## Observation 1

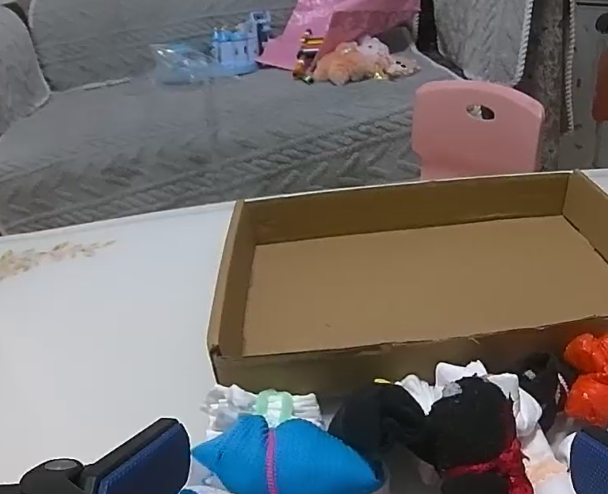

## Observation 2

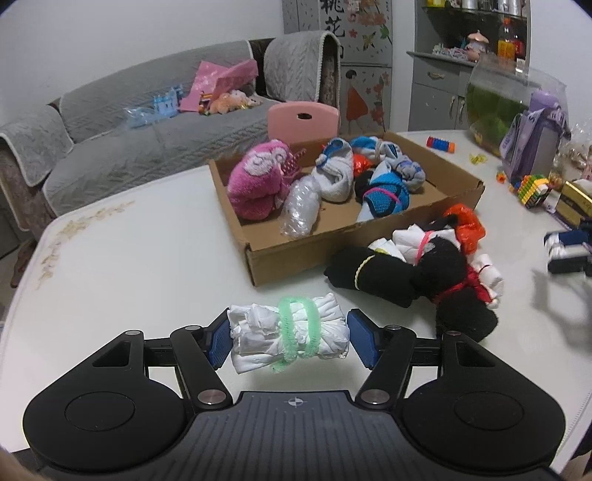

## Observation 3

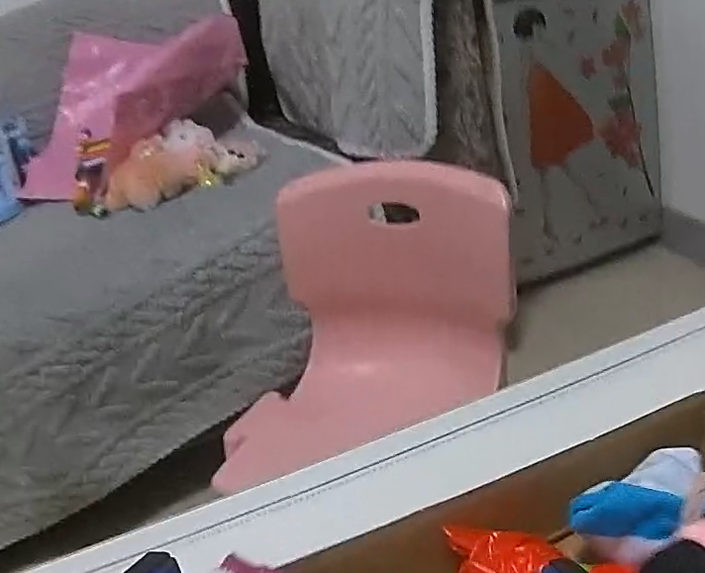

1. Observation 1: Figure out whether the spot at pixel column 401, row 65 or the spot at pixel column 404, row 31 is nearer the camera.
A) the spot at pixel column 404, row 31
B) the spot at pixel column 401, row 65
B
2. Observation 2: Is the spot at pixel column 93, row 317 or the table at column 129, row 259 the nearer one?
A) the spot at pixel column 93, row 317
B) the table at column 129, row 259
A
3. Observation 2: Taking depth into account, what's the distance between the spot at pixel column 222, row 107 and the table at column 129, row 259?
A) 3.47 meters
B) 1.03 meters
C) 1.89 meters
B
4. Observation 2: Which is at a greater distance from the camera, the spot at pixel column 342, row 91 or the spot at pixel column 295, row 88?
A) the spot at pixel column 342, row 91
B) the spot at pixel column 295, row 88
A
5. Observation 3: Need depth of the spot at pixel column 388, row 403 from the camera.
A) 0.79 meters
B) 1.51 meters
A
